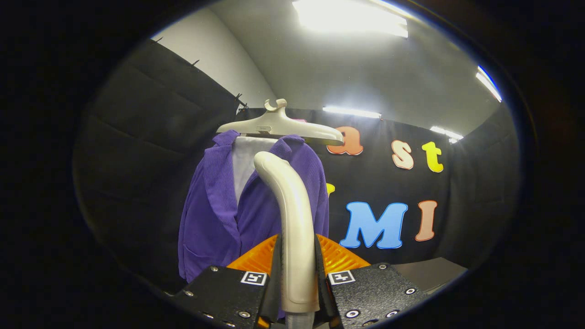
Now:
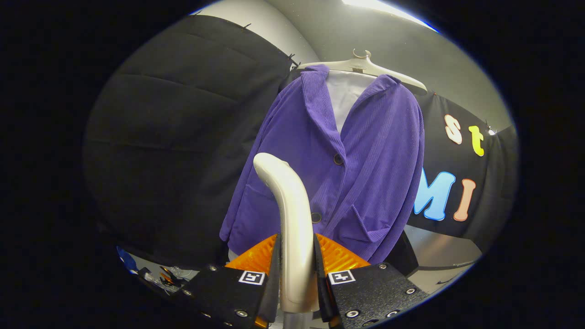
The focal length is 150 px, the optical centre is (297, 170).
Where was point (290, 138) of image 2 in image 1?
[202, 215]
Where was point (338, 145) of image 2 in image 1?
[230, 228]
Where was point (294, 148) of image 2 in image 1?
[206, 223]
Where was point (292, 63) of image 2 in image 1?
[239, 104]
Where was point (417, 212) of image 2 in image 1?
[368, 245]
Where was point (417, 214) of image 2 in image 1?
[369, 248]
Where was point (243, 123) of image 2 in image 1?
[190, 175]
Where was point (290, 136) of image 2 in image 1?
[202, 213]
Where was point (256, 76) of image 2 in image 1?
[200, 124]
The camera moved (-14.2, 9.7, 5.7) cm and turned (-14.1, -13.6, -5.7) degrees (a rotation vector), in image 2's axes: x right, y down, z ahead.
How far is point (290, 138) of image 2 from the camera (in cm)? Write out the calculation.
Match in image 1: (202, 215)
Lens distortion: too large to triangulate
Depth ≈ 29.9 cm
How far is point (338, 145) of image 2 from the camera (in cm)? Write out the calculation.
Match in image 1: (230, 228)
Lens distortion: too large to triangulate
Depth ≈ 23.6 cm
